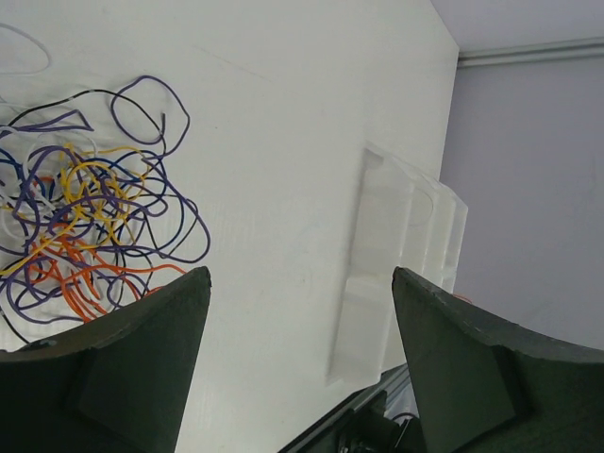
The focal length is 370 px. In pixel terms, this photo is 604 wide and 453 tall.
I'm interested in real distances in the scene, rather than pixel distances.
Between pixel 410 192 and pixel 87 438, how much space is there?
1.561ft

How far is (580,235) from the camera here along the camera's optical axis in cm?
75.0

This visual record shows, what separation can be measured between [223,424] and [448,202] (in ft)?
1.724

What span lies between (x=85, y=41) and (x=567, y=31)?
0.845 meters

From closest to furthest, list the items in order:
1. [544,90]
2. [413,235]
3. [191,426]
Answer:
[191,426]
[413,235]
[544,90]

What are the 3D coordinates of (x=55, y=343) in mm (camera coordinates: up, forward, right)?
(-23, 74, -51)

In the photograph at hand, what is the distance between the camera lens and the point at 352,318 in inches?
21.44

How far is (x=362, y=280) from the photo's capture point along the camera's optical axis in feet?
1.767

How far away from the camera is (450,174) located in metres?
0.887

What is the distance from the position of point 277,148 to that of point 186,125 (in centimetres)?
11.3

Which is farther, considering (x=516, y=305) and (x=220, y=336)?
(x=516, y=305)

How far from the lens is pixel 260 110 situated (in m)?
0.352

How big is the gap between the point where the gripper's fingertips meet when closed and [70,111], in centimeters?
17.5

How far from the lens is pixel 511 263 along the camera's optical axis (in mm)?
822

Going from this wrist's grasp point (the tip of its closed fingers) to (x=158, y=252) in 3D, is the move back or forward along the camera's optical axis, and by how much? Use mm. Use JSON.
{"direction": "forward", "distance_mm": 136}

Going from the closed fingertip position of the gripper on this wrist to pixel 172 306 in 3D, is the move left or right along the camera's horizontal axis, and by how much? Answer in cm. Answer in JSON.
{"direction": "left", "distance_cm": 3.7}

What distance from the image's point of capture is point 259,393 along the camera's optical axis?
1.391ft

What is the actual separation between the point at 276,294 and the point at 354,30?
339mm

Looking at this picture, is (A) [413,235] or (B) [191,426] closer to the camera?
(B) [191,426]

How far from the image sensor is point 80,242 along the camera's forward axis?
21.7cm

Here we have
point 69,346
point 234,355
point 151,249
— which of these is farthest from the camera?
point 234,355

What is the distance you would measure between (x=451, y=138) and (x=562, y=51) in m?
0.263

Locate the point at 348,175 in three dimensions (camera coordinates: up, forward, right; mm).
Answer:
(79, 510, 61)

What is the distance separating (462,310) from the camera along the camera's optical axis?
0.096 meters

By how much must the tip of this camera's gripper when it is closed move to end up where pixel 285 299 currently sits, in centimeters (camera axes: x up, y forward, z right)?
(-6.2, 28.6, -2.1)

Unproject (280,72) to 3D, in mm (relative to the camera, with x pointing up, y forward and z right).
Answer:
(158, 365, -23)

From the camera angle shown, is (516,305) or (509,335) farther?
(516,305)
